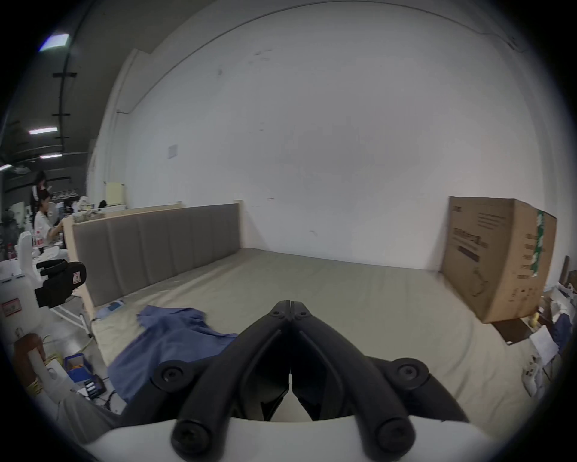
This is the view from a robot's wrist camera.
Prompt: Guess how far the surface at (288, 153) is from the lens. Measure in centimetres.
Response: 113.8 cm

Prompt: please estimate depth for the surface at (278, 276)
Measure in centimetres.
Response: 87.2 cm

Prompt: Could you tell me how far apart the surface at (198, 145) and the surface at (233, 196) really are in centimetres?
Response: 73.2 cm

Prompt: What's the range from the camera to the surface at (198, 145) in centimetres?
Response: 144.1 cm

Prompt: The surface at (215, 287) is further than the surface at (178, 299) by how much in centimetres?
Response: 13.3 cm

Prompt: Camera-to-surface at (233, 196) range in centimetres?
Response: 137.7 cm

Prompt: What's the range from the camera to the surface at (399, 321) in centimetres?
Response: 46.7 cm

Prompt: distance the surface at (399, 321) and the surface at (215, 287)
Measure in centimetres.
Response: 76.9 cm

